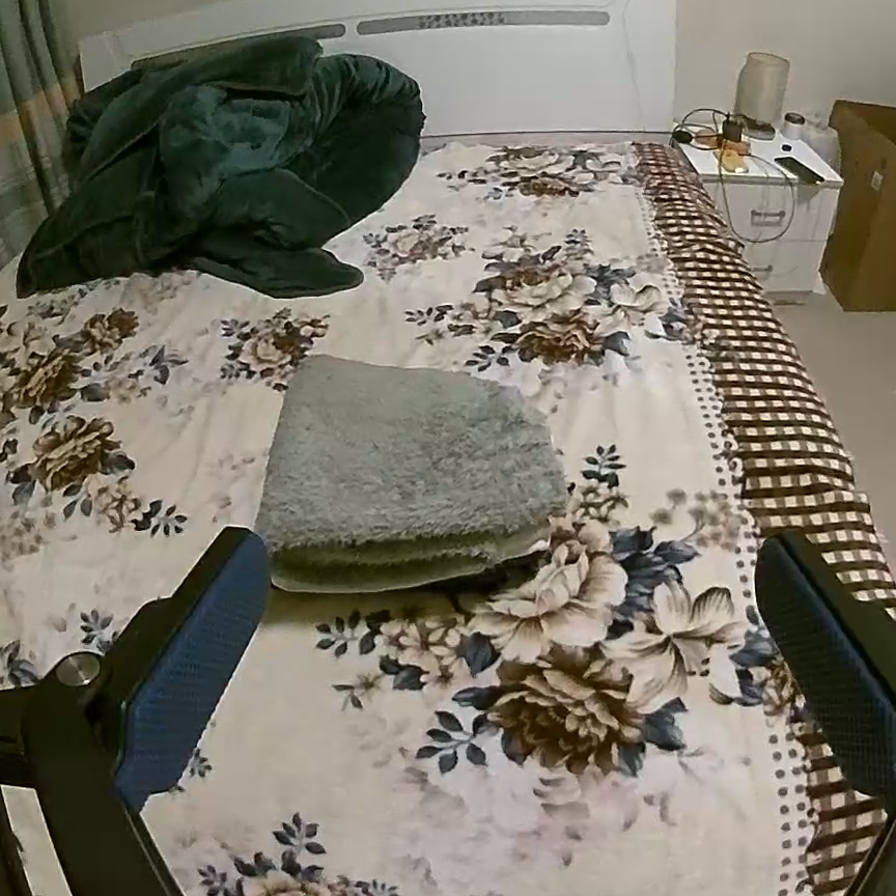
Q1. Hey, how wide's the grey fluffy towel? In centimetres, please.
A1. 31.5 centimeters.

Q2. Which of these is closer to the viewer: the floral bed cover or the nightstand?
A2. The floral bed cover.

